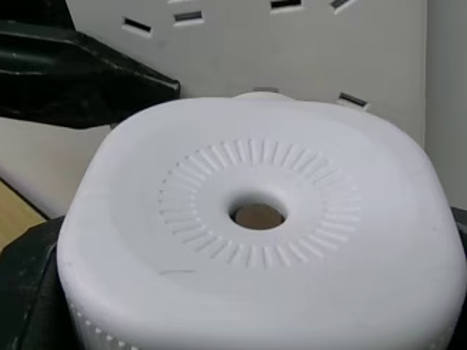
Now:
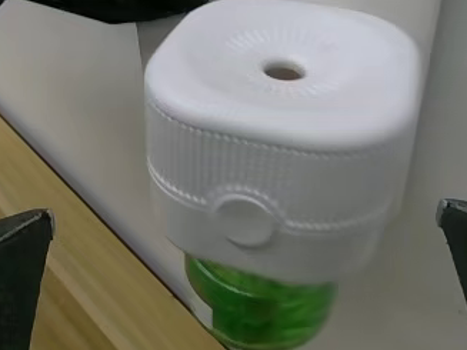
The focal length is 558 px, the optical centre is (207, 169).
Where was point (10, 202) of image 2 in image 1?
hidden
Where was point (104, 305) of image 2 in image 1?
out of view
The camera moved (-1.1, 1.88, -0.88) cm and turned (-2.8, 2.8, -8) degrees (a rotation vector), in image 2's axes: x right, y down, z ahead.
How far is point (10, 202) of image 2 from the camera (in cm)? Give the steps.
Same point in image 1: hidden, so can't triangulate
Estimated depth ≈ 45.5 cm
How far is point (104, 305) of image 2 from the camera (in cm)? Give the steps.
Same point in image 1: out of view, so can't triangulate
Estimated depth ≈ 39.5 cm
